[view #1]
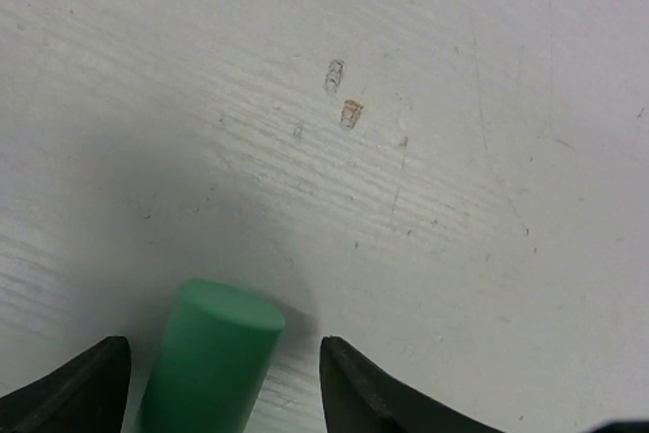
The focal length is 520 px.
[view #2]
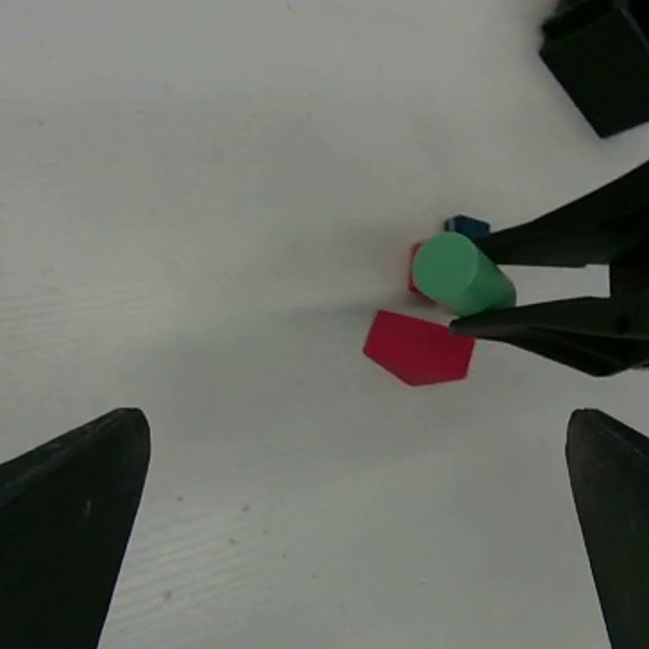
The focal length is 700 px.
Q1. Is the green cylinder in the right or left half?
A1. Right

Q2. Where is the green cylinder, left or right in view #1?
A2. Left

